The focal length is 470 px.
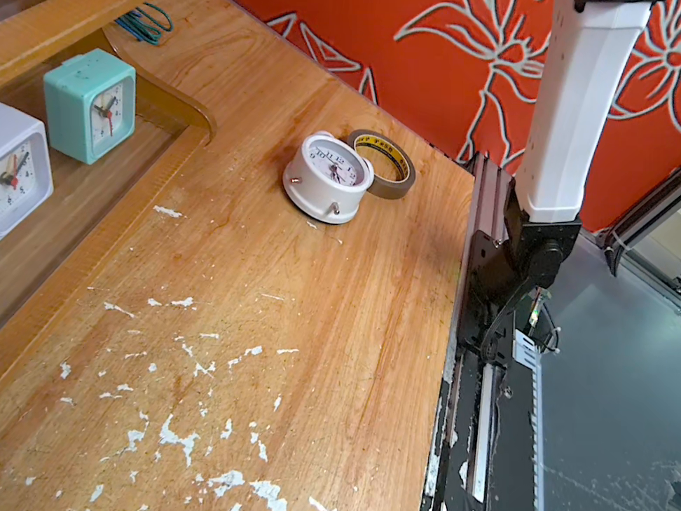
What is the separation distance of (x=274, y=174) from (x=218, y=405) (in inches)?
10.10

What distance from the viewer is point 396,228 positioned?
56.6 cm

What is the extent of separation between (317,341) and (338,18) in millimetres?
534

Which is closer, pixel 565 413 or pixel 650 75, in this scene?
pixel 565 413

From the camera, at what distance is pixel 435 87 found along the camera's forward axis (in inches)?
30.35

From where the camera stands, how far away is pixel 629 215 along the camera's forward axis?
0.78 m

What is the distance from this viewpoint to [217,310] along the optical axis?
397 mm

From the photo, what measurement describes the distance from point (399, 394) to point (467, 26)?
1.769ft

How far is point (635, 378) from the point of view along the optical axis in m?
0.60

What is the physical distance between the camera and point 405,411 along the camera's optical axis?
41.2cm

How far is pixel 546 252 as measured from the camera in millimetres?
462

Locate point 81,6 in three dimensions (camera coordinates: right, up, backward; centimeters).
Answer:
(-14.0, 12.8, -29.2)

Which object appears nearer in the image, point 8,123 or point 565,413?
point 8,123

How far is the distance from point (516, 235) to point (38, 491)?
422 mm

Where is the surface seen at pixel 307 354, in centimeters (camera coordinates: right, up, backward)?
(-2.5, -8.0, -40.8)

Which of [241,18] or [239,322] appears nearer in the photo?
[239,322]

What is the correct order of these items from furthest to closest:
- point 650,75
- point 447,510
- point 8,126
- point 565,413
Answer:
point 650,75 → point 565,413 → point 447,510 → point 8,126

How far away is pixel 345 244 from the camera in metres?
0.51

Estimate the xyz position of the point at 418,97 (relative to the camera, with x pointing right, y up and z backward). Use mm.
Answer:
(135, 243, -790)

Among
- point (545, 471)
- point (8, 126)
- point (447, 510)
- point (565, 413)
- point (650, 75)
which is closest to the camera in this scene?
point (8, 126)

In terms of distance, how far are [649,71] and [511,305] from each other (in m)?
0.42

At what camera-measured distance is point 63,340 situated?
0.34 m

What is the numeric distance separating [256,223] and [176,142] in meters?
0.10
